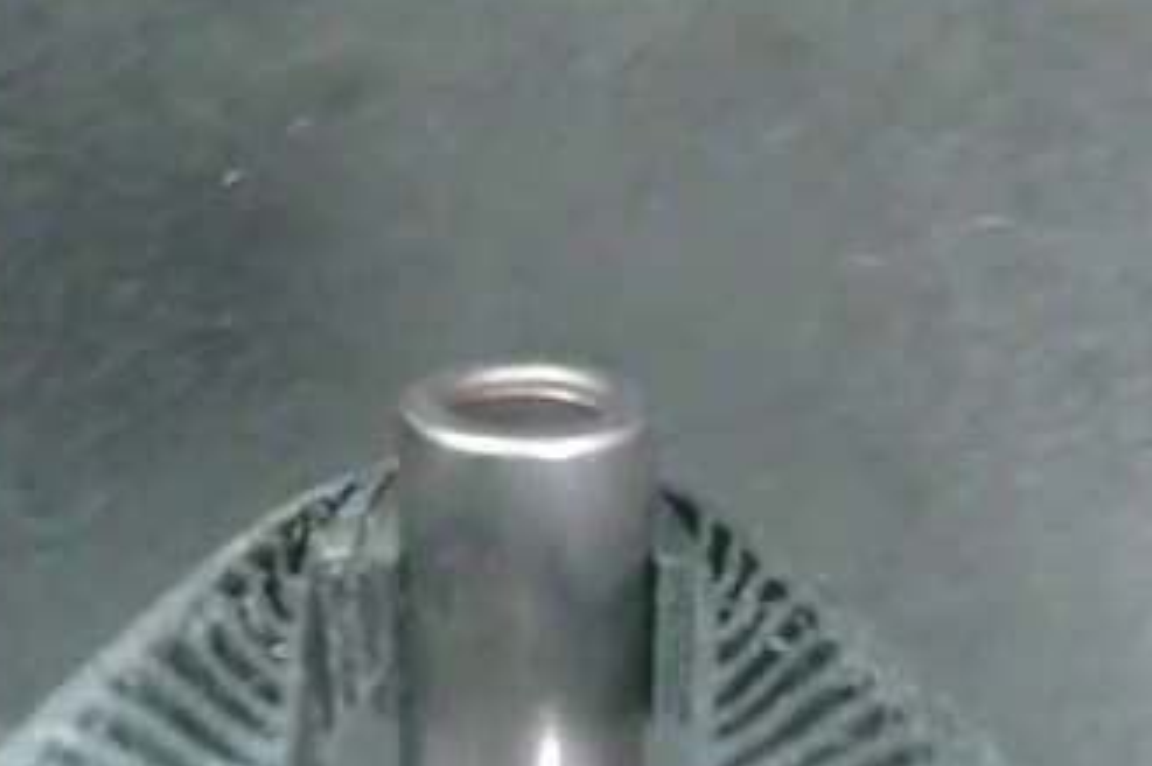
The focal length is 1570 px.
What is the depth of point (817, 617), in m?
0.112
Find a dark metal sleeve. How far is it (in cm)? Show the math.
Pixel: (523, 662)
Edge pixels: (397, 633), (653, 633)
Size in the image = 653 - 397 = 256 px
True size: about 2.0 cm
Distance from the camera = focal length * true size / size in the image = 1570 * 2.0 / 256 = 12.3 cm
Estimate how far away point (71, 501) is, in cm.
20.0
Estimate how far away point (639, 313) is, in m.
0.194
